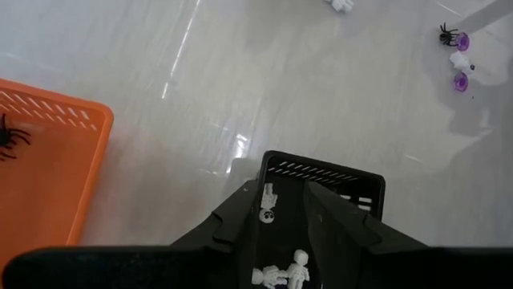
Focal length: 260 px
Gripper-to-black spider at <8, 132> alignment offset, please.
About 18.7cm left and 0.3cm up.
For the gripper to line up with the white skeleton at <296, 271>, what vertical move in the gripper's own frame is needed?
It's 12.9cm down.
In this wrist-cam shot, is the orange tray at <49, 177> on the left or the right side of the fingers?
Hmm, left.
How far forward, along the gripper's axis, is the orange tray from the tips of the jaws?
About 7.2cm.
Would the gripper have to move left or right to meet the white skeleton at <296, 271>?
Going by the photo, right.
Along the approach vector, what's the offset from the TCP to the black spider at <8, 132>?
Approximately 7.7cm.
